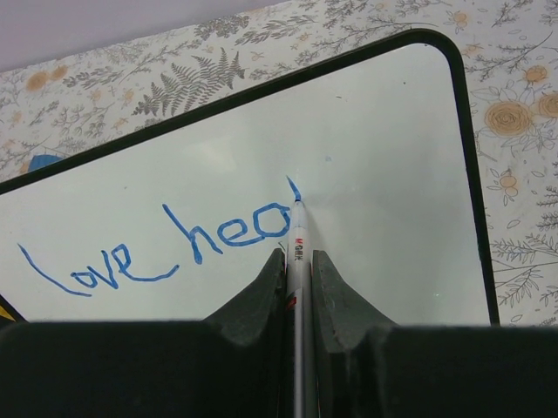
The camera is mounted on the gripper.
Measure the straight-line distance from point (x=359, y=237) to point (x=433, y=309). In cm, please. No need to be exact. Don't use digits.

Seven centimetres.

Kindly provide the distance between point (x=368, y=85) and point (x=454, y=37). In cm, please. No need to be exact. Don't use digits.

Twenty-nine centimetres.

How much farther from the camera is point (x=438, y=20) than point (x=234, y=211) (cm)? No need to be exact. Don't use digits.

Twenty centimetres.

What distance is there between point (x=172, y=170) and point (x=438, y=20) (cm)? No need to be exact. Don't use digits.

Thirty-six centimetres.

Is it the case that point (x=368, y=85) is closer to the camera than point (x=359, y=237)? Answer yes or no.

Yes.

point (x=433, y=309) or point (x=172, y=170) nearer to camera

Point (x=172, y=170).

